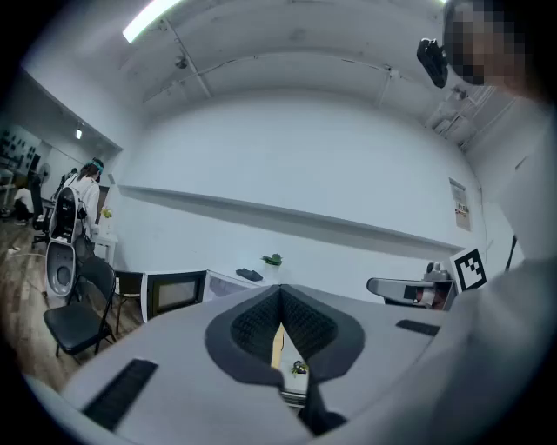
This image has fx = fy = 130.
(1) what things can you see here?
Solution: there's a dark gripper, a pale tabletop, black folding chairs, a small green plant, a black and white square marker and some people.
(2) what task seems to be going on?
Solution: handling something at a table with a gripper, though the exact task isn't clear
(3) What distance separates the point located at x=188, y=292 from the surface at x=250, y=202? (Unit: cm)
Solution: A string stretched from the point located at x=188, y=292 to the surface at x=250, y=202 would measure 69.2 centimeters.
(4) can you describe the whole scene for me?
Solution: it's a fisheye view over a pale table in a white-walled room, with a dark two-fingered gripper in the middle. there are black chairs and a person in white on the left, and a black and white marker on the right. someone with a blurred face is close to the camera at the top right.
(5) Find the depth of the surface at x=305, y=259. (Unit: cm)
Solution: In this image, the depth of the surface at x=305, y=259 is roughly 92.4 centimeters.
